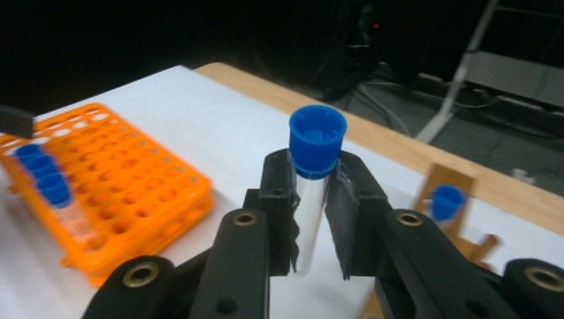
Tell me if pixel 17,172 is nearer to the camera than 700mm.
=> yes
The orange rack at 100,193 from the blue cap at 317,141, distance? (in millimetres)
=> 264mm
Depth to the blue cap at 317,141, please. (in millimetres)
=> 70mm
